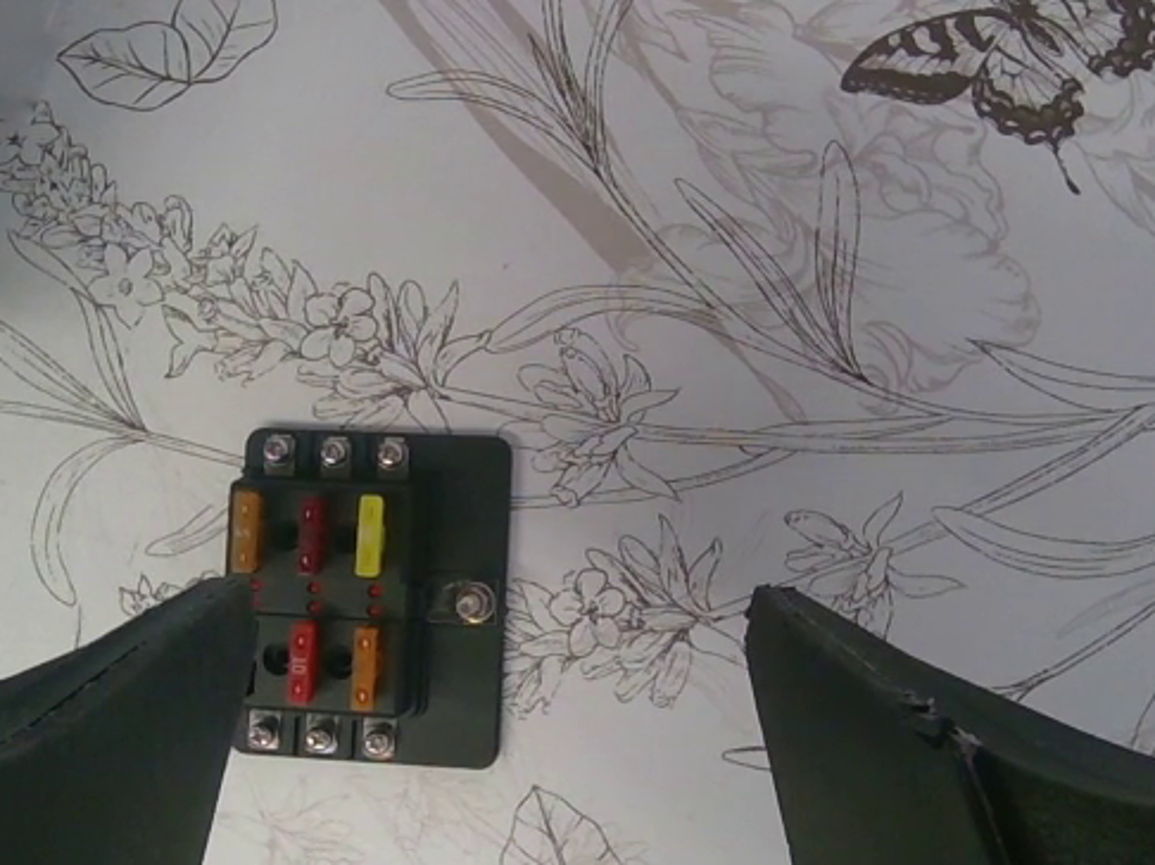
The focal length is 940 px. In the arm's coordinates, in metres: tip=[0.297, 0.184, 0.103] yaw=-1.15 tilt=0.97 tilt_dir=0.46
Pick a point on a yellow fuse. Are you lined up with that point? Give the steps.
Yellow fuse: pixel (371, 504)
Spot straight below the gripper: (518, 595)
Error right in the picture ≈ -0.032 m
Error up in the picture ≈ 0.021 m
Picture right, in the arm's axes = (cos(yaw), sin(yaw)) = (cos(-1.15), sin(-1.15)) = (0.408, -0.913)
Picture up, in the arm's axes = (-sin(yaw), cos(yaw)) = (0.913, 0.408)
Move = error right × picture right + error up × picture up = -0.032 × (0.408, -0.913) + 0.021 × (0.913, 0.408) = (0.006, 0.038) m
New position = tip + move = (0.297, 0.184) + (0.006, 0.038) = (0.303, 0.222) m
Distance to move = √(0.006² + 0.038²) = 0.038 m
Lined up (within 0.02 m)? 0.038 ≥ 0.02, so no
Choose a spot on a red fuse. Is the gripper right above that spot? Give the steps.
Red fuse: pixel (303, 640)
Spot straight below the gripper: (518, 595)
Error right in the picture ≈ -0.048 m
Error up in the picture ≈ -0.010 m
Picture right, in the arm's axes = (cos(yaw), sin(yaw)) = (cos(-1.15), sin(-1.15)) = (0.408, -0.913)
Picture up, in the arm's axes = (-sin(yaw), cos(yaw)) = (0.913, 0.408)
Move = error right × picture right + error up × picture up = -0.048 × (0.408, -0.913) + (-0.010) × (0.913, 0.408) = (-0.029, 0.040) m
New position = tip + move = (0.297, 0.184) + (-0.029, 0.040) = (0.268, 0.224) m
Distance to move = √((-0.029)² + 0.040²) = 0.049 m
Lined up (within 0.02 m)? 0.049 ≥ 0.02, so no
